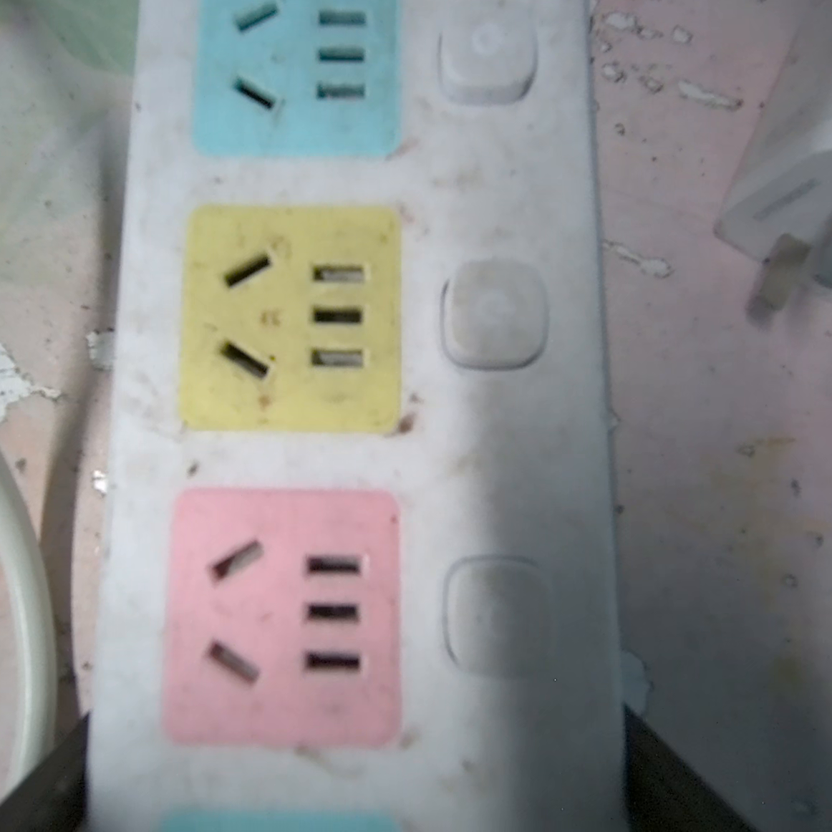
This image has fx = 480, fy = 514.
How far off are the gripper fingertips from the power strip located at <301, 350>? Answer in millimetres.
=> Distance is 66 mm.
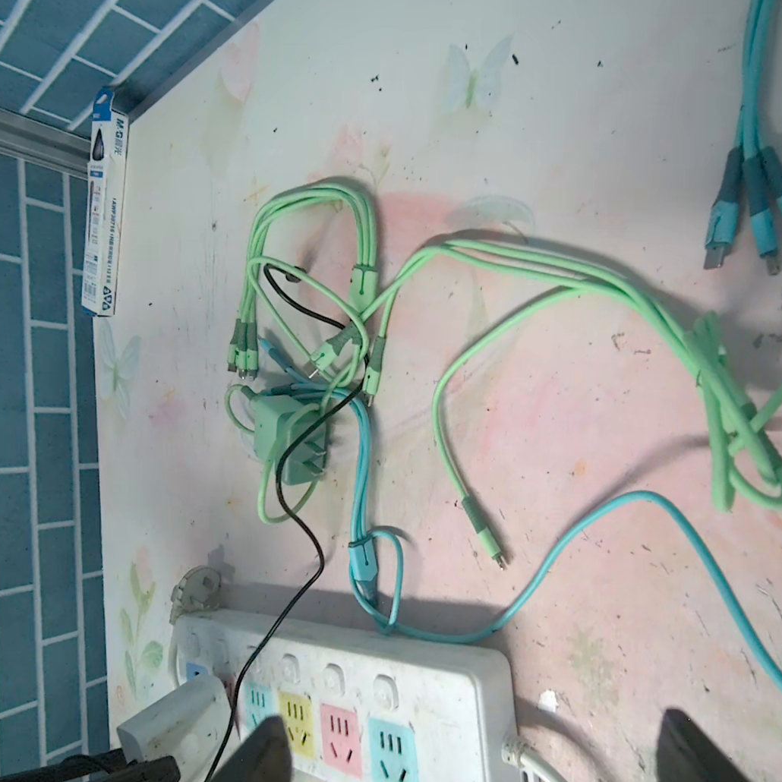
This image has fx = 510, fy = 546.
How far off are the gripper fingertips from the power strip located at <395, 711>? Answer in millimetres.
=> Distance is 190 mm.
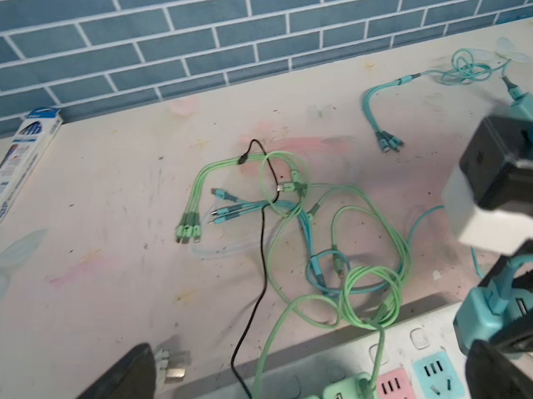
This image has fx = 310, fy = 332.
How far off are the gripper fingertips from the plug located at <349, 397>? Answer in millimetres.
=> Distance is 180 mm.
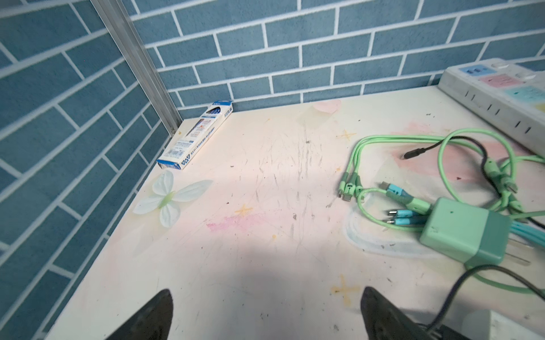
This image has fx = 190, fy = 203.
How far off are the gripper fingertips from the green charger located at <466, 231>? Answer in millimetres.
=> Distance is 176 mm.
